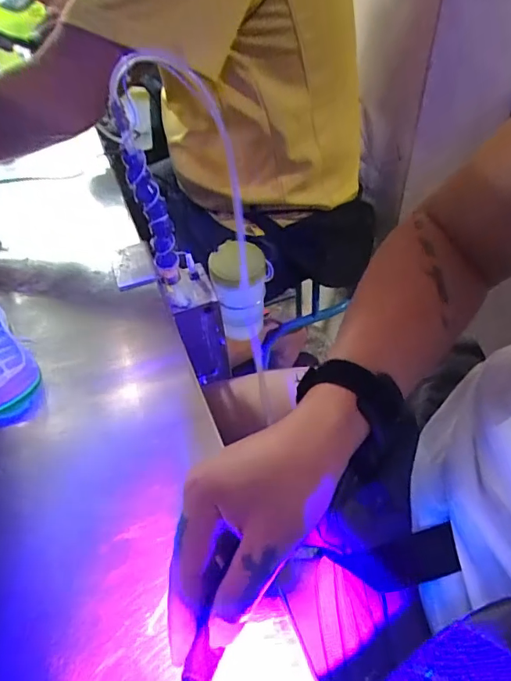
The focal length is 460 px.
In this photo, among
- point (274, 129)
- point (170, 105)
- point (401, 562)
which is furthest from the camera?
point (170, 105)

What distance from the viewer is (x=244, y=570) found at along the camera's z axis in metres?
0.24

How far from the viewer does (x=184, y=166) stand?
0.77 m

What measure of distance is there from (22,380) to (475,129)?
881 mm

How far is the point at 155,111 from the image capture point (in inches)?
44.35

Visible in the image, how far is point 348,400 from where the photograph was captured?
0.938ft

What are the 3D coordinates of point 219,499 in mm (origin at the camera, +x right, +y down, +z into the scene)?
(-20, 88, 254)

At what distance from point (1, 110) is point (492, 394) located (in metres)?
0.60

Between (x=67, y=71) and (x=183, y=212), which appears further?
(x=183, y=212)

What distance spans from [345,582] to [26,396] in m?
0.33

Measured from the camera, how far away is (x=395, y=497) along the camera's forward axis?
33.3 centimetres

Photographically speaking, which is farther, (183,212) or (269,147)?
(183,212)

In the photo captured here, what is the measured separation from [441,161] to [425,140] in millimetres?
80

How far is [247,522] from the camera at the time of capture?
0.25 m

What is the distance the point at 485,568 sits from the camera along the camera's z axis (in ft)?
0.94

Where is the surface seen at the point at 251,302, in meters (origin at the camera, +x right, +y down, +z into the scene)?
(-0.006, -0.052, 0.633)

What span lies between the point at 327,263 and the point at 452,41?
38.4 centimetres

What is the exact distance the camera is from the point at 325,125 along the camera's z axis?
2.358 feet

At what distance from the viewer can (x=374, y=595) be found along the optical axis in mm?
359

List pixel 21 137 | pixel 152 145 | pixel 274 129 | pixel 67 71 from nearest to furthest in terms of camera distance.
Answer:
pixel 67 71 → pixel 21 137 → pixel 274 129 → pixel 152 145

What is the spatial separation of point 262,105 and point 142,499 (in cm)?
54.1

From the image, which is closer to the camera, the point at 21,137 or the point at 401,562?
the point at 401,562

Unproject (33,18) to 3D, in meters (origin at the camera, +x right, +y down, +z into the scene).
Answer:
(-0.640, -0.928, 1.324)
